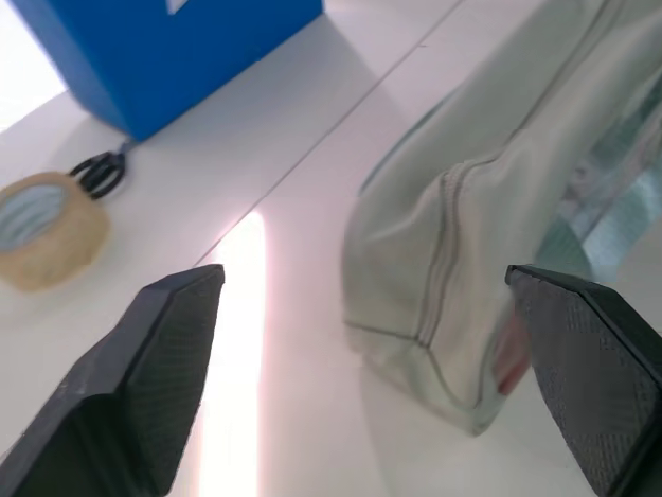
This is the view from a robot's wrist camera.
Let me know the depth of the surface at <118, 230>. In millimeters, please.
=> 385 mm
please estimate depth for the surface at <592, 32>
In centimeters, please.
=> 20.3 cm
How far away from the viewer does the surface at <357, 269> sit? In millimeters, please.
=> 187 mm
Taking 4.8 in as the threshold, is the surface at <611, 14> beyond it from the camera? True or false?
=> True
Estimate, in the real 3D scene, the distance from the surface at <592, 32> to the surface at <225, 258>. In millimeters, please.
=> 279 mm
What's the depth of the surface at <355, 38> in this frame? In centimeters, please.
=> 51.2 cm
